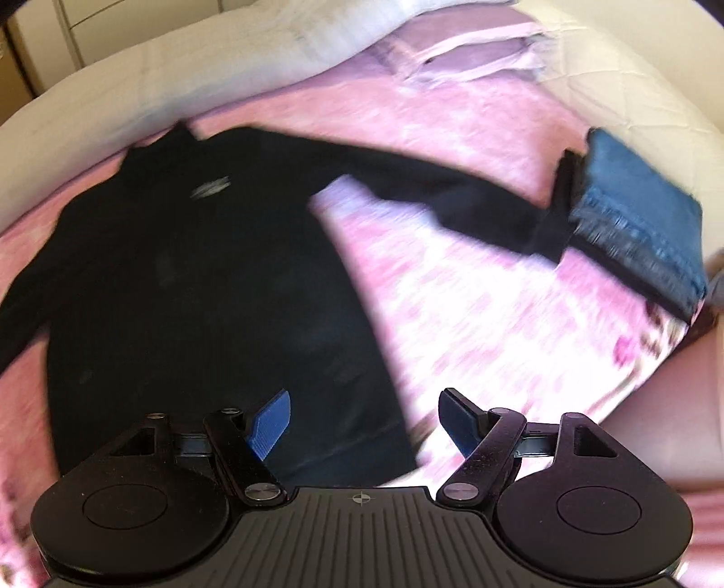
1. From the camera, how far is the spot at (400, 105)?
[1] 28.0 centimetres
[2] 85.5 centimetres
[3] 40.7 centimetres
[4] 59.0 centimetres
[4]
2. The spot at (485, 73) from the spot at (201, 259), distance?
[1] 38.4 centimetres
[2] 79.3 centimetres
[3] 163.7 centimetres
[2]
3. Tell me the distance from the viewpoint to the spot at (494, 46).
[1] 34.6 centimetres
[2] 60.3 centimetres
[2]
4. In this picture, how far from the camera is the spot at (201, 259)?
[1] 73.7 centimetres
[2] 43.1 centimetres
[2]
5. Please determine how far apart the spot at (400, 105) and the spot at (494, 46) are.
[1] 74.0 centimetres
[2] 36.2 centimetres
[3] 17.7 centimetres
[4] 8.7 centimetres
[2]
